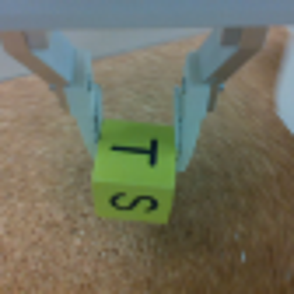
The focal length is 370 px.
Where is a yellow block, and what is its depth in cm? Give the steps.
Position in the image: (134, 173)
Edge pixels: (96, 167), (173, 175)
Size in pixels = √((173 - 96)² + (175 - 167)²) = 77 px
Physical size ≈ 3.4 cm
Depth = focal length · physical size / size in pixels = 370 · 3.4 / 77 = 16.3 cm
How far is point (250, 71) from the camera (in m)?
0.32
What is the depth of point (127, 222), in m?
0.23
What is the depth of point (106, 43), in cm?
34.0
